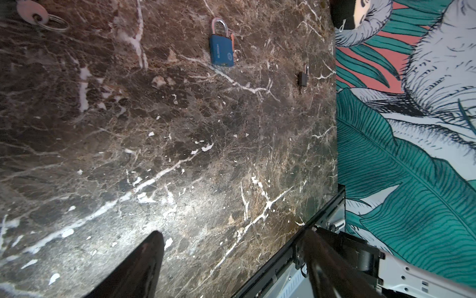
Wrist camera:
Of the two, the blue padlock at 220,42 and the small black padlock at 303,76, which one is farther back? The small black padlock sits farther back.
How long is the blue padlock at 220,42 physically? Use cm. I'd put the blue padlock at 220,42 at 6.8 cm.
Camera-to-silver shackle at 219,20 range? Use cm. I'd say 24.8 cm.
